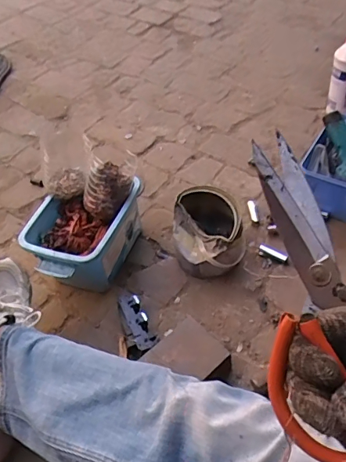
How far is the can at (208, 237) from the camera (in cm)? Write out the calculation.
Endpoints: (207, 185), (207, 278)
True span ≈ 20.6 cm
Span in pixels = 278 − 185 = 93 px
Focal length ≈ 440 px
Depth = focal length × true span ÷ span in pixels = 440 × 20.6 ÷ 93 = 97.5 cm
